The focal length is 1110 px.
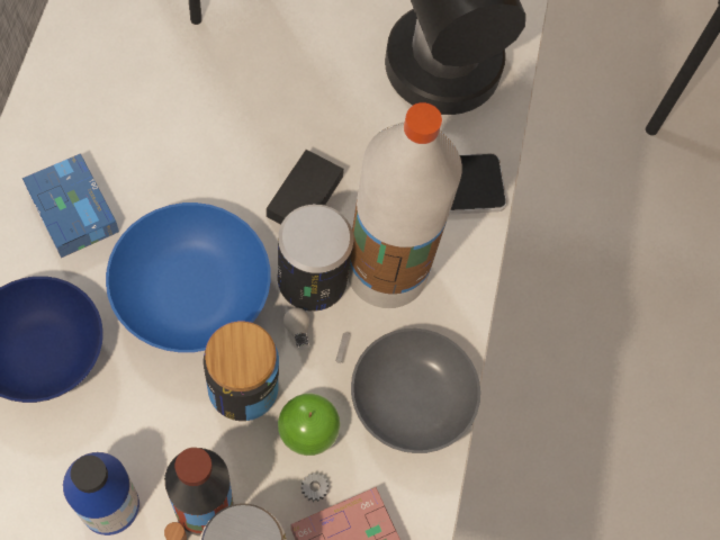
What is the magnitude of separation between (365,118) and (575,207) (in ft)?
3.728

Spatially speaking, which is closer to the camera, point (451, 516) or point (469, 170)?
point (451, 516)

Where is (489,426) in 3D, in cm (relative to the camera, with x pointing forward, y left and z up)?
(210.4, -24.7, -29.9)

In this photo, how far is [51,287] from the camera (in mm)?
1120

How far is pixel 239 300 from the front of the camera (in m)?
1.153

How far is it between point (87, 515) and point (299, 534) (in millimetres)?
200

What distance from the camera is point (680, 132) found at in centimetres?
240.3

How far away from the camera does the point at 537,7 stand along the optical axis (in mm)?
1345

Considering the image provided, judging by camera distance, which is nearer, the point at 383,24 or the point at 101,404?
the point at 101,404

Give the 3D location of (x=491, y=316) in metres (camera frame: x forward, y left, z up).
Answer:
(1.177, -0.140, -0.050)

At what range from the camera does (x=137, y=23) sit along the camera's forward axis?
4.243 ft

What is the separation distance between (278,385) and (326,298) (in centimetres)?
10.3

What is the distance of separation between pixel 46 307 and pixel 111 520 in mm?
248

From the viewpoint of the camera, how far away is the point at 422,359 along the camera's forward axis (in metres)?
1.144

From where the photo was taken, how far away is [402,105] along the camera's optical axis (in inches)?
50.19

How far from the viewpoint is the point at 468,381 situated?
112.3 cm

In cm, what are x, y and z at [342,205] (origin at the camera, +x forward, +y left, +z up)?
(121.7, 1.9, 7.1)

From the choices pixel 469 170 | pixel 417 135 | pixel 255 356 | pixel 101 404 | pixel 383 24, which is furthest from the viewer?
pixel 383 24

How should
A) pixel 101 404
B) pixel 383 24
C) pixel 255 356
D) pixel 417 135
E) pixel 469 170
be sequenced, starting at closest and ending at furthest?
pixel 417 135
pixel 255 356
pixel 101 404
pixel 469 170
pixel 383 24

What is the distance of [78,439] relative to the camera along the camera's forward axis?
1.092 meters

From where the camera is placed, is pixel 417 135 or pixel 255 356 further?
pixel 255 356

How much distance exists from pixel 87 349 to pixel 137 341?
0.052m

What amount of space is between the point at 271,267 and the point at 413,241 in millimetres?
217
